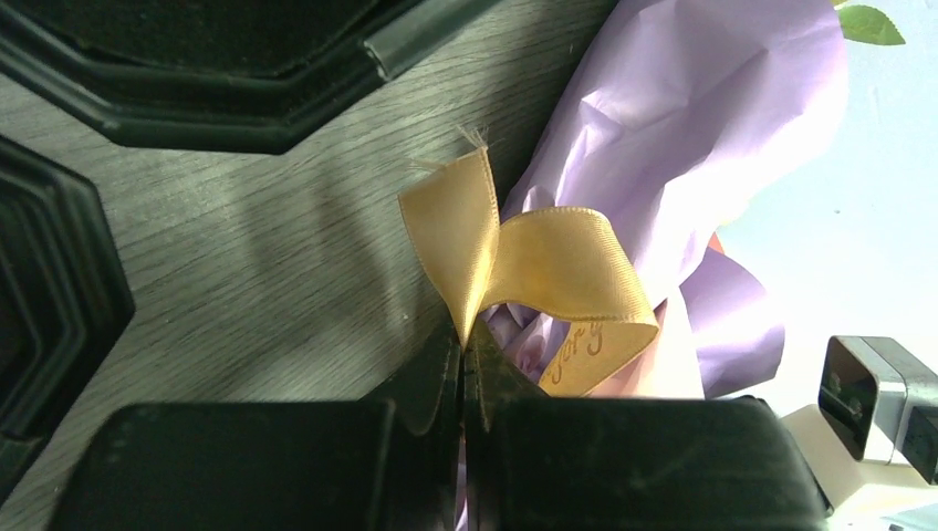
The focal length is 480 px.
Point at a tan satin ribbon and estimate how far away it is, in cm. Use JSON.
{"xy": [545, 262], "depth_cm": 12.0}
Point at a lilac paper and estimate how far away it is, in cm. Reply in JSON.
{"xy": [701, 104], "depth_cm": 15.9}
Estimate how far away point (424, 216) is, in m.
0.120
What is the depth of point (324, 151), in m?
0.131
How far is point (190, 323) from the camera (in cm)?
11.4
